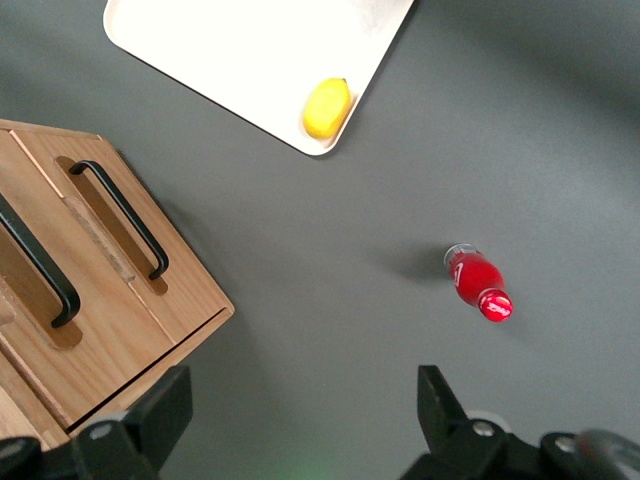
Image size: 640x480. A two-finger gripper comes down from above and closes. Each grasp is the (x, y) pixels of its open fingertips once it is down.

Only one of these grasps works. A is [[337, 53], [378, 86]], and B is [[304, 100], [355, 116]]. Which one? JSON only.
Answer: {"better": "B", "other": "misses"}

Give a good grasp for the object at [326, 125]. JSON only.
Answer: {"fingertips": [[305, 98], [352, 121]]}

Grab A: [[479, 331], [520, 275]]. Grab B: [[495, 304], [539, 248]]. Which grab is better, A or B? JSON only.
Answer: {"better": "A", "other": "finger_hits_object"}

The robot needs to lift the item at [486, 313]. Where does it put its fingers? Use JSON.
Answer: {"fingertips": [[466, 323], [512, 270]]}

